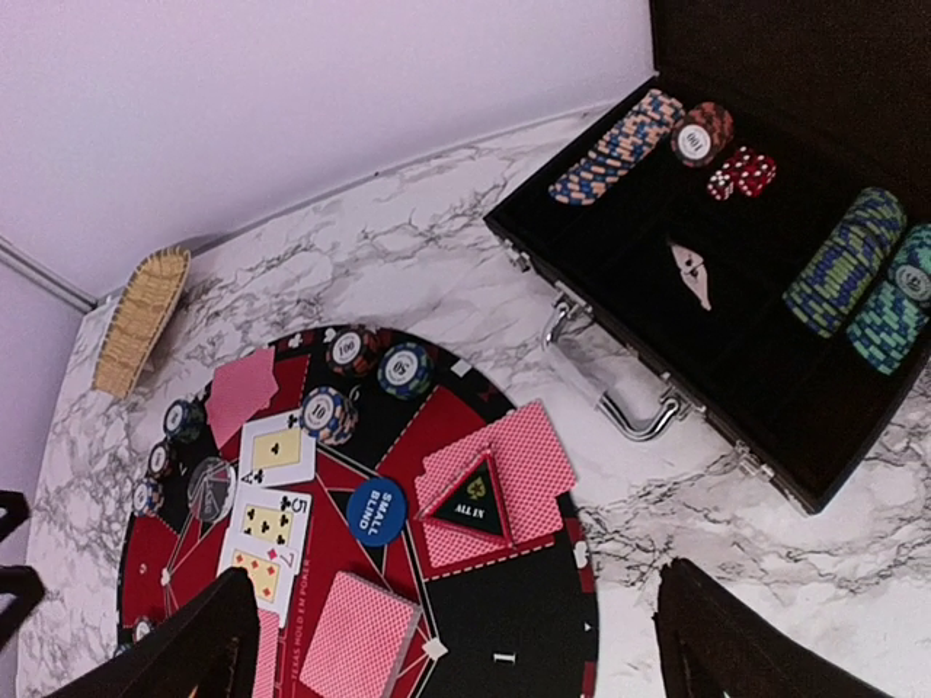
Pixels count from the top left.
### Distance of the blue disc from the gripper fingertips? Roughly is fine. Answer in a sentence.
The blue disc lies roughly 10 inches from the fingertips.

